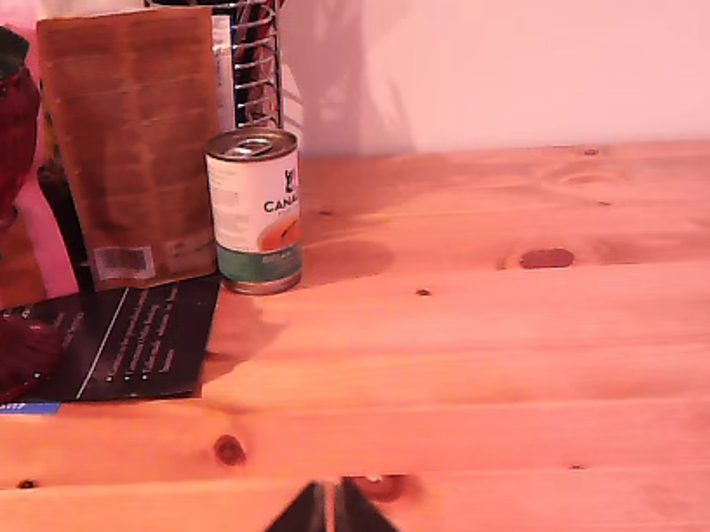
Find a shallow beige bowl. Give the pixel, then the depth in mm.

no shallow beige bowl in view

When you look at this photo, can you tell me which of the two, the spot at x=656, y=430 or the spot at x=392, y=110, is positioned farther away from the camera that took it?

the spot at x=392, y=110

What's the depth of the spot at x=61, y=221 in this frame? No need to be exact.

508 millimeters

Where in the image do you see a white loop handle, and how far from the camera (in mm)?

no white loop handle in view

